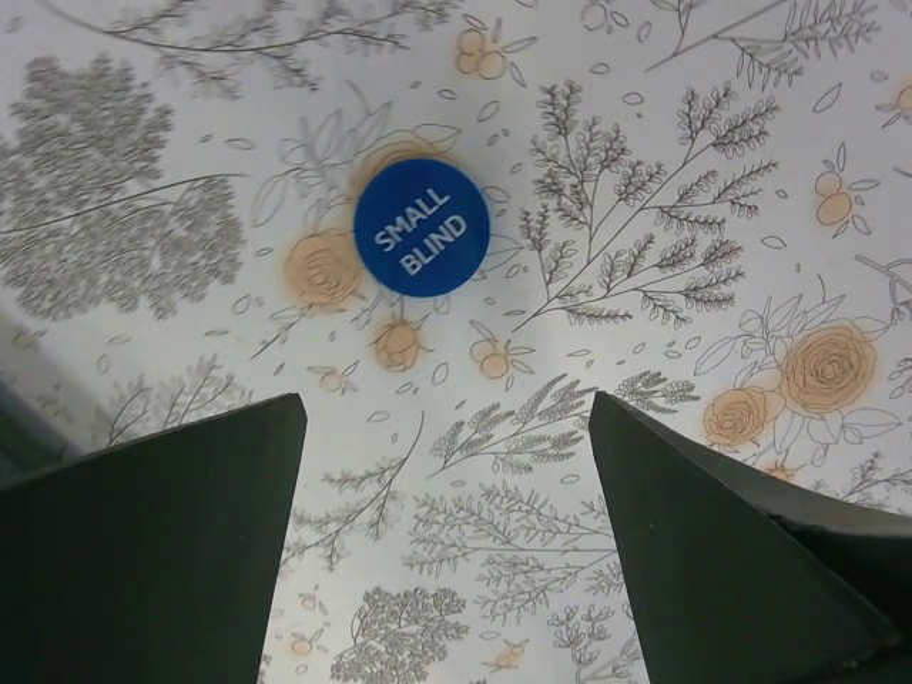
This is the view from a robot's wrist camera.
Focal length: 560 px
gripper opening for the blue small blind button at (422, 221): 4.8 centimetres.
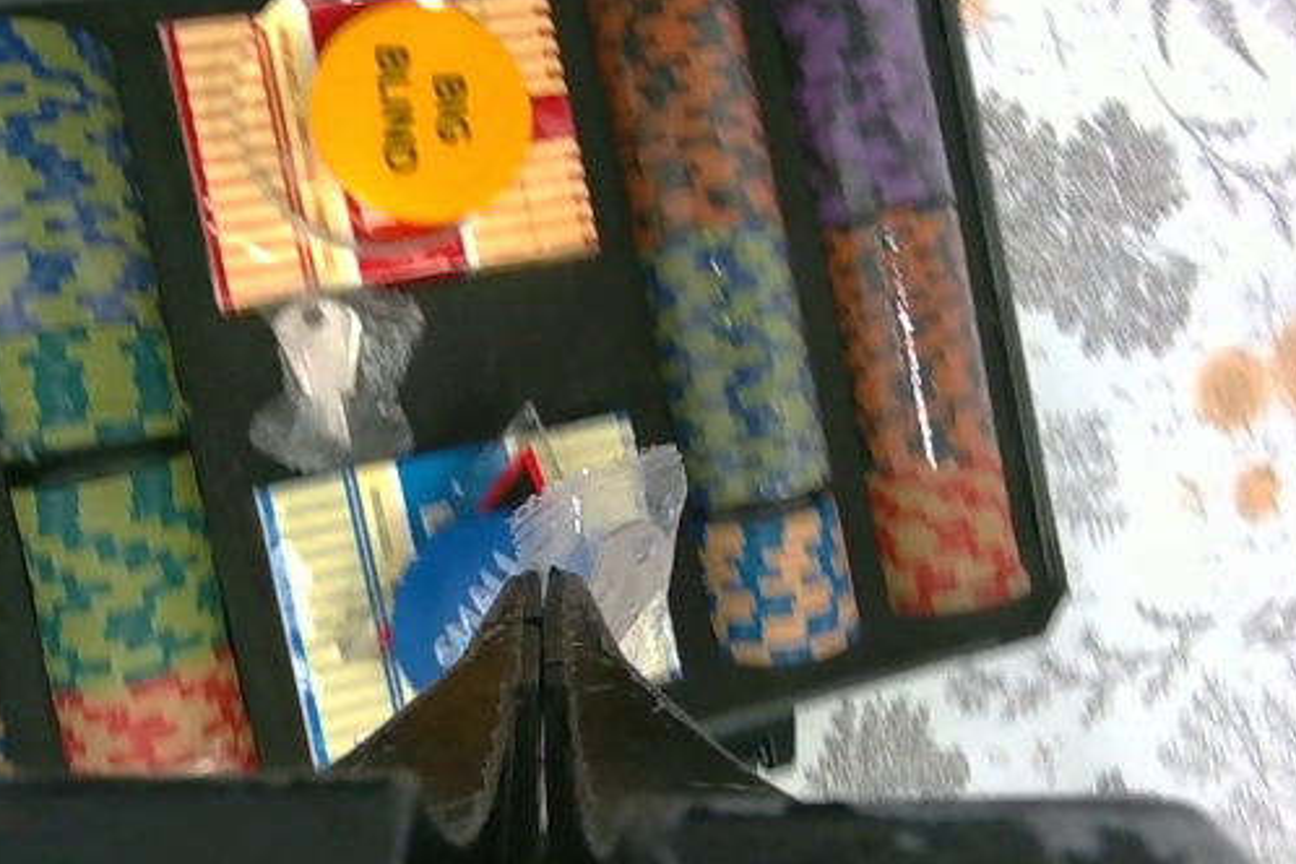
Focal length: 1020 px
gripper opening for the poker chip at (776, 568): 3.6 centimetres.
